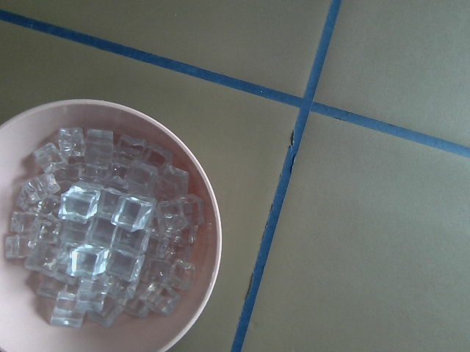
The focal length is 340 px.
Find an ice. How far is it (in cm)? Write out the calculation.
Pixel: (48, 157)
Endpoints: (39, 165), (58, 152)
Apparent size = sqrt((58 - 39)^2 + (165 - 152)^2) = 23 px
Actual size ≈ 2.0 cm
Depth = focal length * actual size / apparent size = 340 * 2.0 / 23 = 29.6 cm
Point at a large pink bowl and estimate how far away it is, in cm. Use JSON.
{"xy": [25, 330], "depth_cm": 26.9}
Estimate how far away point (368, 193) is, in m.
0.345
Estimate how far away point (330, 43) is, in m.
0.346
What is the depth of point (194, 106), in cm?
34.4
